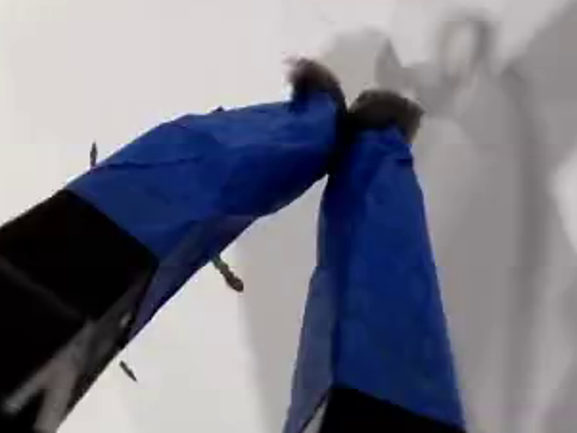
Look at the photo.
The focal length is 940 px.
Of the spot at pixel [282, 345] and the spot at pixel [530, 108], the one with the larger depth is the spot at pixel [282, 345].
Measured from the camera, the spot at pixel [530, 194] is 18 cm away.
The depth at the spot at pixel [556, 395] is 19 cm.
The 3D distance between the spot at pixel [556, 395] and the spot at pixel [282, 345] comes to 7 cm.
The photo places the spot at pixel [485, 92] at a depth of 18 cm.
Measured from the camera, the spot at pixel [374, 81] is 19 cm away.
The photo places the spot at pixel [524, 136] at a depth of 18 cm.
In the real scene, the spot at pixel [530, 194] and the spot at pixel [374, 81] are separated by 4 cm, point to point.
